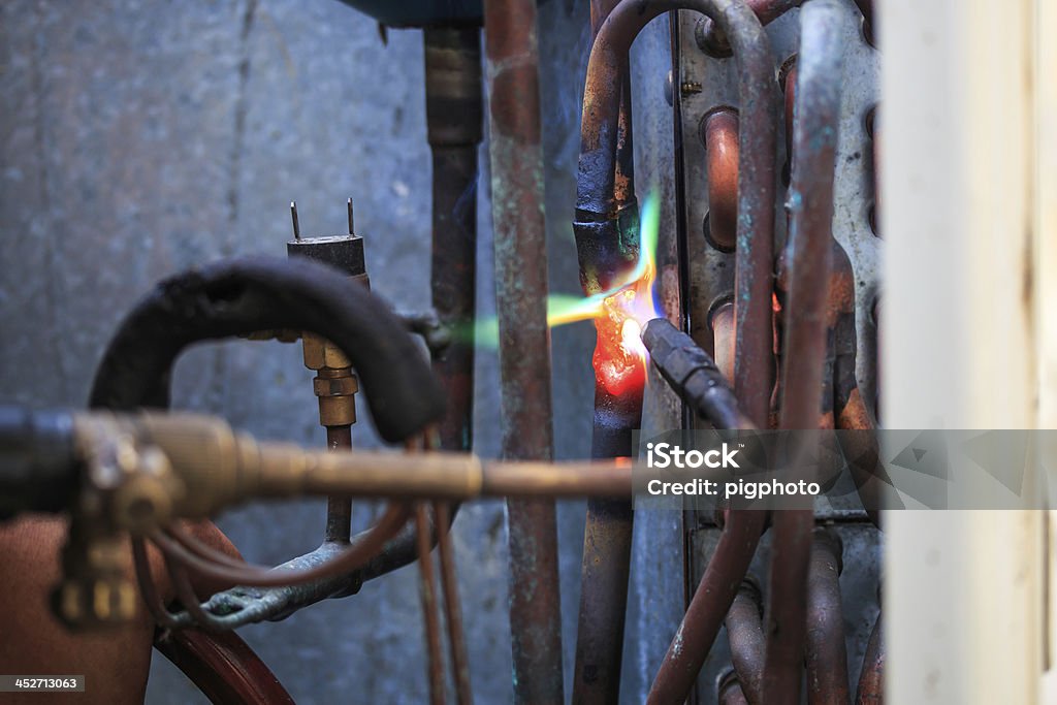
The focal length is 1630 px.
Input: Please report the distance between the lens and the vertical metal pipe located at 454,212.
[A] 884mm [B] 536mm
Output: B
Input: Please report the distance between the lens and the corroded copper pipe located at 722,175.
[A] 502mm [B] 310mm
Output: A
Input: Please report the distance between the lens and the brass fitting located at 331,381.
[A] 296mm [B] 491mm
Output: B
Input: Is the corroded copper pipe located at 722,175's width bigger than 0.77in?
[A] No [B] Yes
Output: A
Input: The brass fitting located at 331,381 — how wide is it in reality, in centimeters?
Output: 1.3cm
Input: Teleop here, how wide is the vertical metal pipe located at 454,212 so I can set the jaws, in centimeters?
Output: 1.4cm
